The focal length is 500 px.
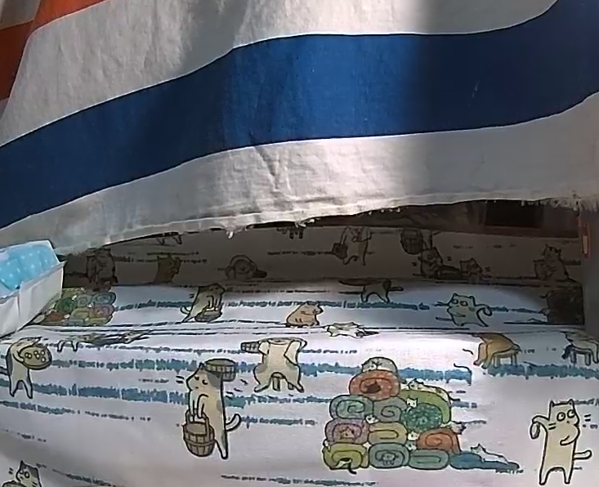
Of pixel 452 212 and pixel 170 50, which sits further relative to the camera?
pixel 452 212

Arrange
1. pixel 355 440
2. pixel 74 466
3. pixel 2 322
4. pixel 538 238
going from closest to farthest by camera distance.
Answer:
pixel 355 440 < pixel 74 466 < pixel 2 322 < pixel 538 238

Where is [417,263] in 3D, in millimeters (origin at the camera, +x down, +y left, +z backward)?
(15, -97, -408)

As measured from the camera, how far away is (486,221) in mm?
411

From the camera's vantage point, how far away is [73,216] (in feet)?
1.222

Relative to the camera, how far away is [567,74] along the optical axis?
0.757 ft

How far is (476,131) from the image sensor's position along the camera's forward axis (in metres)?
0.291

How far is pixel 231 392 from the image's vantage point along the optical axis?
0.260 metres

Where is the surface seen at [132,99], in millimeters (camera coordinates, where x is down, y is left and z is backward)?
(-107, 118, -337)

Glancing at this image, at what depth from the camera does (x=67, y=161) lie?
35.1 cm

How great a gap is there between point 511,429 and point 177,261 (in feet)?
1.001

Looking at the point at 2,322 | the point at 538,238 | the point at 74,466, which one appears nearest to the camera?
the point at 74,466

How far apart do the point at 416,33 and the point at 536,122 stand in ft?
0.301

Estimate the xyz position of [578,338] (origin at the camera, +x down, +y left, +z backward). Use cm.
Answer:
(4.8, -15.9, -25.1)

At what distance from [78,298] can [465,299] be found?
12.06 inches

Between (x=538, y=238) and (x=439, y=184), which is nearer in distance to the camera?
(x=439, y=184)

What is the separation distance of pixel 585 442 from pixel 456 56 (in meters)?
0.245

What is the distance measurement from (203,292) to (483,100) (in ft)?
0.784

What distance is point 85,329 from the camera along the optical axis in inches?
13.27

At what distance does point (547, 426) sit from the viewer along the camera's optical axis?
0.239 meters

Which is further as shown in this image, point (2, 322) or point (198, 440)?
point (2, 322)

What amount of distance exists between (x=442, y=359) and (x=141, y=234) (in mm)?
220

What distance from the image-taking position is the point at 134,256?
1.422 ft
